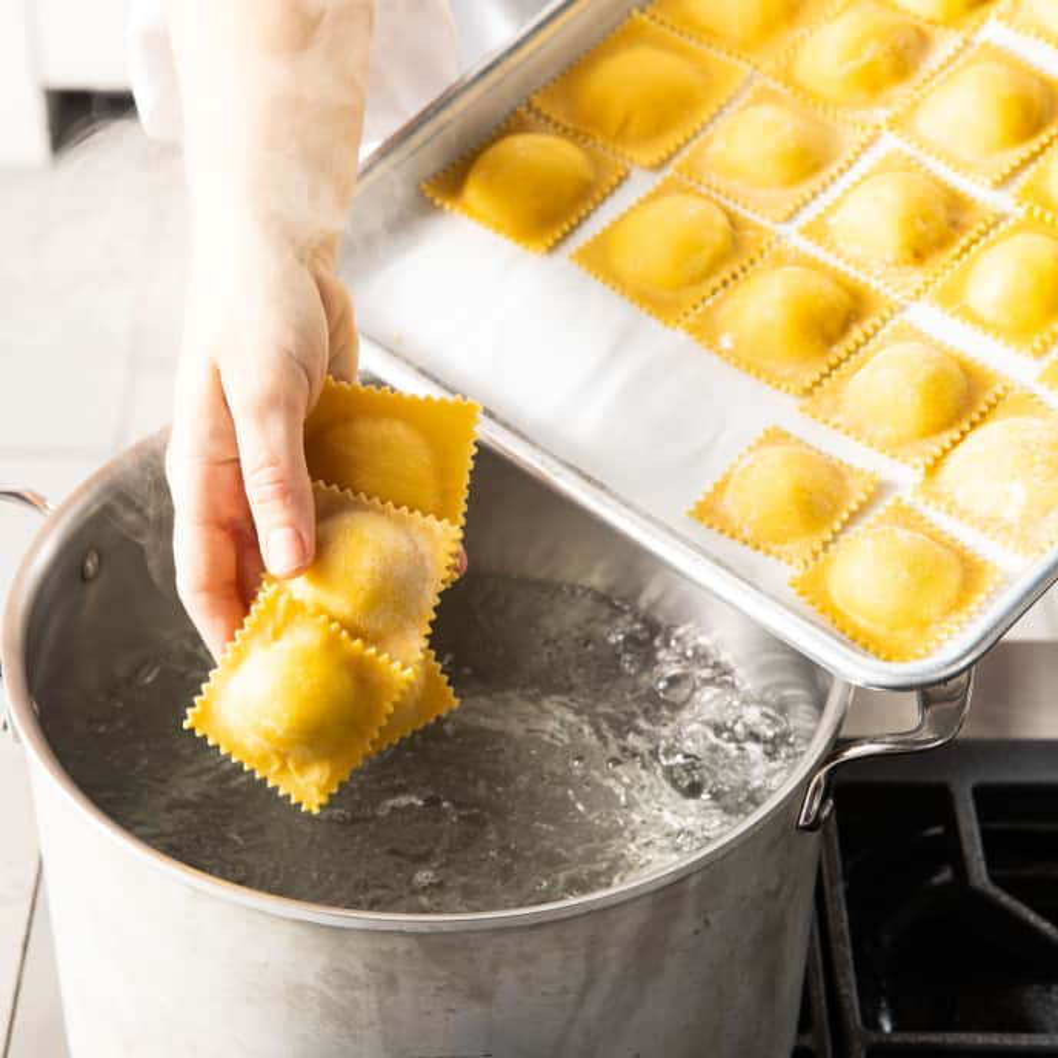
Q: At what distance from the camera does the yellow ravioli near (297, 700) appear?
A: approx. 74.4 centimeters
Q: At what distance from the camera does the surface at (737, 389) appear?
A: approx. 93.4 centimeters
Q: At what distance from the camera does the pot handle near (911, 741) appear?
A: approx. 77.5 centimeters
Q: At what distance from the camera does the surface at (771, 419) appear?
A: approx. 92.3 centimeters
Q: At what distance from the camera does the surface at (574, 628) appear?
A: approx. 96.6 centimeters
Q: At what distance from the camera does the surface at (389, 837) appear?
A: approx. 86.8 centimeters
